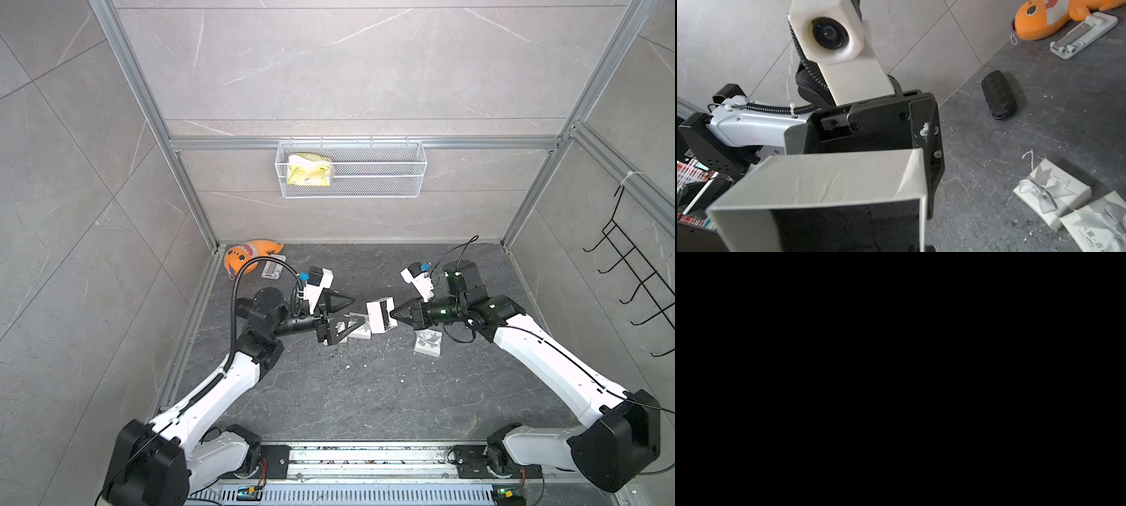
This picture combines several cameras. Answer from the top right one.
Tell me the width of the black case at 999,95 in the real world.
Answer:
4.3 centimeters
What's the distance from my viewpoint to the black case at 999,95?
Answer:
34.7 centimeters
